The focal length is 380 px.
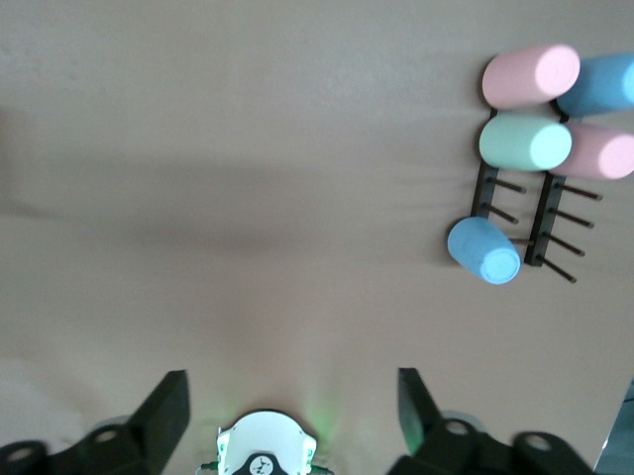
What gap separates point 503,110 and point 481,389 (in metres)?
0.491

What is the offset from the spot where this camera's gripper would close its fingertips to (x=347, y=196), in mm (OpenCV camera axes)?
(54, -126, 430)

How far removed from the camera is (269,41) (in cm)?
52.7

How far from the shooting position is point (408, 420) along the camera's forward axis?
0.131 meters

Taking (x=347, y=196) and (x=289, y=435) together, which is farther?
(x=289, y=435)

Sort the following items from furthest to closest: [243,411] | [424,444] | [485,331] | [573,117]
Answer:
[243,411]
[485,331]
[573,117]
[424,444]

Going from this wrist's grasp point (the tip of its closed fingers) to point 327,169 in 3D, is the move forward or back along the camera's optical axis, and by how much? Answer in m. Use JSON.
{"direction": "forward", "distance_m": 0.417}

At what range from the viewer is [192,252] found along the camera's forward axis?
2.023 ft

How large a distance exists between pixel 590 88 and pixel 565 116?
8.1cm

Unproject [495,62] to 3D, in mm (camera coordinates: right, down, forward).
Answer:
(232, -233, 501)

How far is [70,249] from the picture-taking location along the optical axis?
61.0 cm

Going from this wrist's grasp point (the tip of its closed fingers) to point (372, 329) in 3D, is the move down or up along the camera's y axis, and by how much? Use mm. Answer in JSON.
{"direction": "down", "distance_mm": 96}

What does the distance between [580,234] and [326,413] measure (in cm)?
54.0

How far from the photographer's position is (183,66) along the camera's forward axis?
1.754ft

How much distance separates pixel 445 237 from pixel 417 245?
46 mm

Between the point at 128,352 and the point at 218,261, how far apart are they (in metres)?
0.242

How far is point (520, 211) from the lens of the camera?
59.4cm

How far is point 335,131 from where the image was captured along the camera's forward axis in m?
0.565

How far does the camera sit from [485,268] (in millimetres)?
480

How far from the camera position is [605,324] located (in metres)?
0.669

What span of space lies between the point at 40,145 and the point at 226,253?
1.031 feet

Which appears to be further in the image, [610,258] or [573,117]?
[610,258]

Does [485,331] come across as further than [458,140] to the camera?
Yes

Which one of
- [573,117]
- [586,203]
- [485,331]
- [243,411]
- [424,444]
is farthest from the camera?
[243,411]

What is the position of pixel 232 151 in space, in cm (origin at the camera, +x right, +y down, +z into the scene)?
(-13.0, -13.0, 57.2)

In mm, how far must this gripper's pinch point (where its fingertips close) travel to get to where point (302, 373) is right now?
557

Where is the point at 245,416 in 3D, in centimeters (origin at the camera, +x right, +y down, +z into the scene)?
(-13.9, 33.2, 71.4)
